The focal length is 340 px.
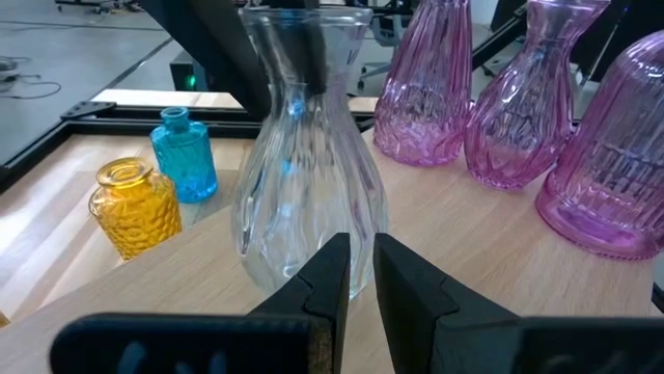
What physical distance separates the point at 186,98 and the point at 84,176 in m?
0.267

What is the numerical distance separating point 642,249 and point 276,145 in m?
0.192

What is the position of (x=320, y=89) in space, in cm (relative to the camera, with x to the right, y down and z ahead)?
(-0.4, -3.1, 10.4)

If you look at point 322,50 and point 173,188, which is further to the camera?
point 173,188

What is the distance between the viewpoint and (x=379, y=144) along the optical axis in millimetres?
253

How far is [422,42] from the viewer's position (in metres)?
0.209

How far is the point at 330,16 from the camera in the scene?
92mm

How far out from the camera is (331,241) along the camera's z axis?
9.6cm

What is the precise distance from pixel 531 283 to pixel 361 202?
0.351 feet

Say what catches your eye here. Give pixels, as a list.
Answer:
- clear vase (303, 156)

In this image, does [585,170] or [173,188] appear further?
[173,188]

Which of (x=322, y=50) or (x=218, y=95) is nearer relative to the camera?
(x=322, y=50)

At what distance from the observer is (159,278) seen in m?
0.155

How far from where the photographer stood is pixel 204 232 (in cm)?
17.9

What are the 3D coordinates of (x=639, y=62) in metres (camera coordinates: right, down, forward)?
(0.135, -0.056, 0.148)

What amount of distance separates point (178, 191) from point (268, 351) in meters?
0.415

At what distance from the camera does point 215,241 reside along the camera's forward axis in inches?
6.90

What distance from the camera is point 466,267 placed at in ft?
0.559
